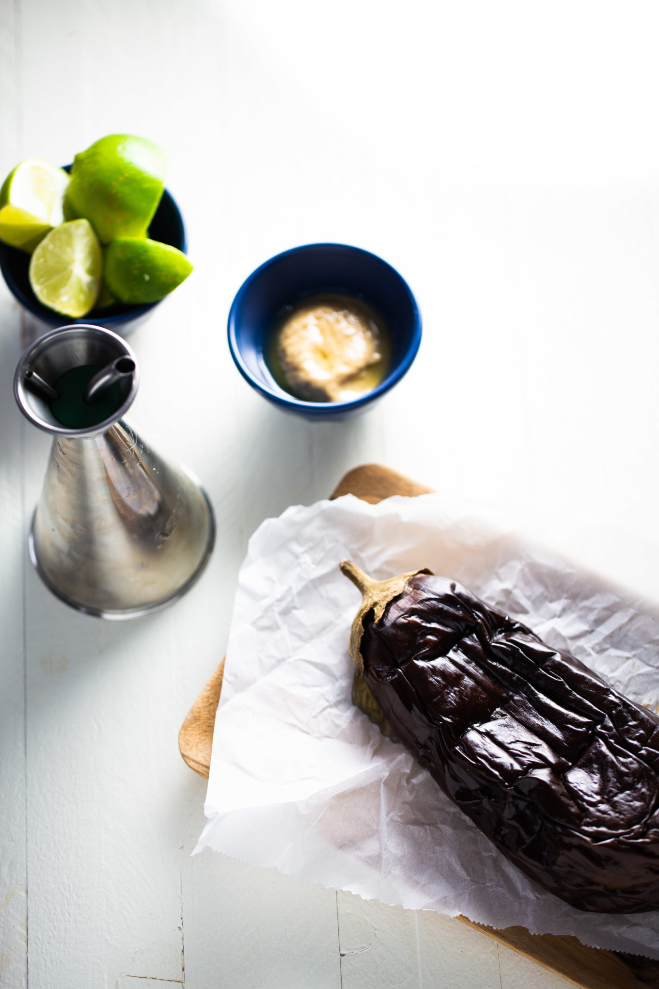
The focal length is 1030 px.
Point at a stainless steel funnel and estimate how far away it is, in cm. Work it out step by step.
Pixel: (109, 493)
Edges: (55, 329), (146, 612)
Size in the image = sqrt((146 - 55)^2 + (612 - 329)^2) = 297 px
Physical size: about 12.3 cm
Distance = focal length * physical size / size in the image = 1030 * 12.3 / 297 = 42.7 cm
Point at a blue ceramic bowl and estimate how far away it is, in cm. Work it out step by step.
Pixel: (311, 282)
Edges: (228, 333), (414, 300)
Size in the image = sqrt((414 - 228)^2 + (333 - 300)^2) = 189 px
Physical size: about 8.6 cm
Distance = focal length * physical size / size in the image = 1030 * 8.6 / 189 = 46.9 cm
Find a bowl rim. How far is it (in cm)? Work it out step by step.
Pixel: (285, 394)
Edges: (227, 333), (419, 343)
Size in the image = sqrt((419 - 227)^2 + (343 - 333)^2) = 192 px
Physical size: about 8.3 cm
Distance = focal length * physical size / size in the image = 1030 * 8.3 / 192 = 44.5 cm
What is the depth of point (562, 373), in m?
0.499
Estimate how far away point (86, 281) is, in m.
0.453
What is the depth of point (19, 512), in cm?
48.4
